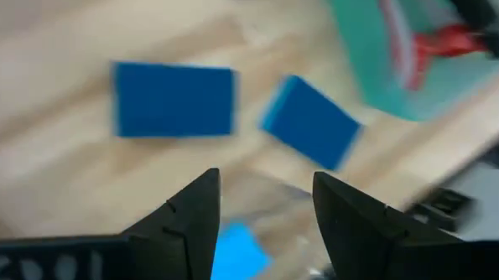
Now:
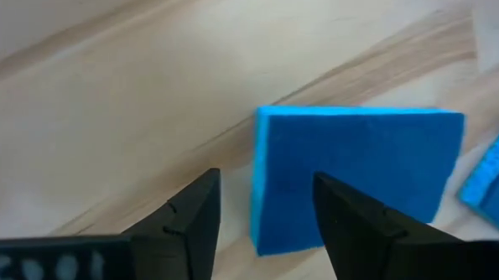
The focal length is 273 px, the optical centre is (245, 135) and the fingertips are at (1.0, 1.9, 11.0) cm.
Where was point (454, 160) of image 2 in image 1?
[233, 100]
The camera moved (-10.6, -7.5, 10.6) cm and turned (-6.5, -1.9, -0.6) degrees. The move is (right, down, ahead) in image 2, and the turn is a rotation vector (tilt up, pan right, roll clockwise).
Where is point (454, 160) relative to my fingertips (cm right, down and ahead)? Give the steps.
Match in image 1: (233, 100)
Lens distortion: small
With the camera's turn undone = (233, 100) rotated by (6.5, 1.9, 0.6) degrees = (242, 68)
Parallax in x = 242 - 454 = -212 px
Pixels from centre = 242 - 245 = -3 px
Depth = (focal length * move right - pixels from centre * move ahead) / parallax = (273 * (-10.6) - (-3) * 10.6) / (-212) = (-2893.8 - (-31.8)) / (-212) = -2862 / (-212) = 13.5 cm
Right of the camera: about 10.5 cm
Down from the camera: about 1.3 cm
From the fingertips = (right, down, depth) - fingertips = (10.5, 1.3, 13.5) - (1.0, 1.9, 11.0) = (9.5, -0.6, 2.5) cm
Would the fingertips close on that exact spot? no
